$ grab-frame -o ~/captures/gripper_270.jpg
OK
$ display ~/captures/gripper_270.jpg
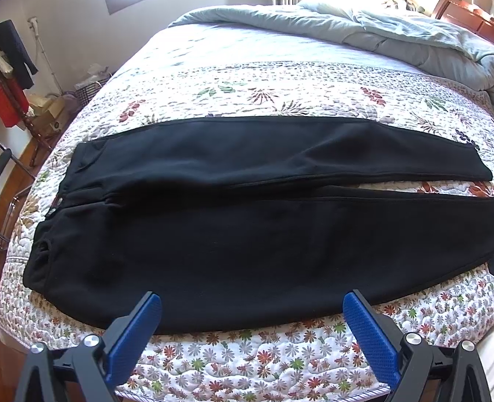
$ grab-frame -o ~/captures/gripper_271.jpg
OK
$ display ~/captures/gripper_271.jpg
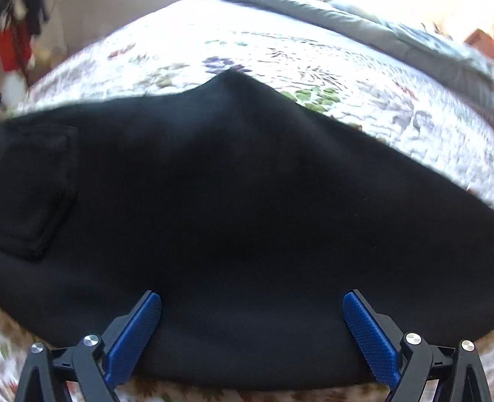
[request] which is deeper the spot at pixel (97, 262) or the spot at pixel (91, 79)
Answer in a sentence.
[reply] Between the spot at pixel (97, 262) and the spot at pixel (91, 79), the more distant from the lens is the spot at pixel (91, 79).
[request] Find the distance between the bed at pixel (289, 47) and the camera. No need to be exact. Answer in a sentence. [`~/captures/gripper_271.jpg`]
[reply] The distance between the lens and the bed at pixel (289, 47) is 16 inches.
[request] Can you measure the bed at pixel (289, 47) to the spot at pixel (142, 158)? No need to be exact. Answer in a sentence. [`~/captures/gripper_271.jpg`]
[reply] distance from the bed at pixel (289, 47) to the spot at pixel (142, 158) is roughly 17 inches
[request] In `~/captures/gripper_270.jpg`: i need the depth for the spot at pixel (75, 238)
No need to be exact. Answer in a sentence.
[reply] From the lens, the spot at pixel (75, 238) is about 10 inches away.
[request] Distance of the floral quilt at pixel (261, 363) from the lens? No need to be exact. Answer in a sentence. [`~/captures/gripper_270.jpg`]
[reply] The camera sees the floral quilt at pixel (261, 363) at a depth of 7 inches.
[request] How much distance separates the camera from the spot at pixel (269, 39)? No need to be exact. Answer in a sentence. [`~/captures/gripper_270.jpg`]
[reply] Looking through the camera, the spot at pixel (269, 39) is about 31 inches away.
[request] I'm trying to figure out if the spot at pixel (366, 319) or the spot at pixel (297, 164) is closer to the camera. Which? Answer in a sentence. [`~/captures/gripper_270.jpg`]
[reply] Depth-wise, of the spot at pixel (366, 319) and the spot at pixel (297, 164), the nearer is the spot at pixel (366, 319).
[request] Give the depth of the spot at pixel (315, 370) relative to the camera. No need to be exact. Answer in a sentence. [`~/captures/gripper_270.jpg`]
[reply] From the lens, the spot at pixel (315, 370) is about 7 inches away.
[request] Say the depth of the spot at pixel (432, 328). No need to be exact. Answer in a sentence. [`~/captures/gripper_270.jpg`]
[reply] Measured from the camera, the spot at pixel (432, 328) is 7 inches away.
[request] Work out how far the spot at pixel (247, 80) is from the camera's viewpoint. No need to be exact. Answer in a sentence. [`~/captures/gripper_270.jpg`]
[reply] The camera is separated from the spot at pixel (247, 80) by 20 inches.
